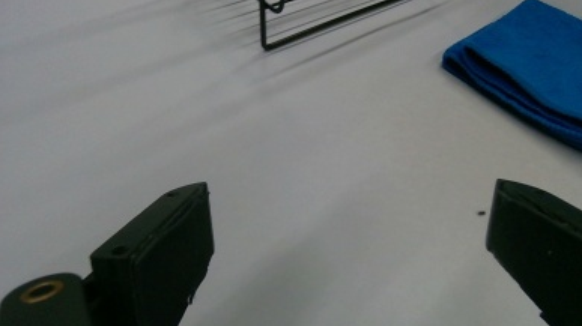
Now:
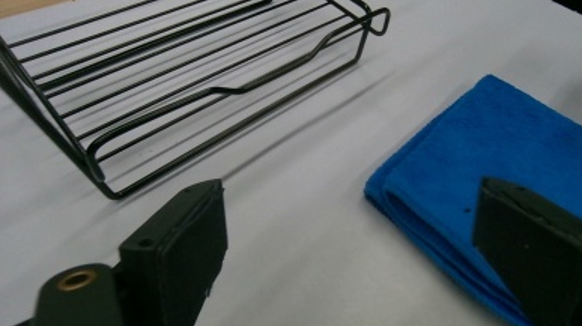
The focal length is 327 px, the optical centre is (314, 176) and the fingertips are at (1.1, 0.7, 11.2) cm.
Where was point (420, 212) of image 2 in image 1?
[489, 63]
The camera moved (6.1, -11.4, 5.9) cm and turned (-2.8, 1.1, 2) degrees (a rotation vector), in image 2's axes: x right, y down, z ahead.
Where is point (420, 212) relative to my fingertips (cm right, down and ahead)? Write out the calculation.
Same point in image 1: (489, 63)
Lens distortion: small
With the camera's turn undone = (489, 63) rotated by (2.8, -1.1, -2) degrees = (480, 40)
Parallax in y = 40 − 212 = -172 px
Pixels from centre = 40 − 176 = -136 px
Depth = (focal length × move down − pixels from centre × move ahead) / parallax = (327 × (-11.4) − (-136) × 5.9) / (-172) = (-3727.8 − (-802.4)) / (-172) = -2925.4 / (-172) = 17.0 cm
Right of the camera = (x − centre x) × depth / focal length = (420 − 314) × 17.0 / 327 = 5.5 cm
Down from the camera = (y − centre y) × depth / focal length = (212 − 176) × 17.0 / 327 = 1.9 cm
Offset = (right, down, depth) − fingertips = (5.5, 1.9, 17.0) − (1.1, 0.7, 11.2) = (4.4, 1.2, 5.8) cm
Between the fingers? no
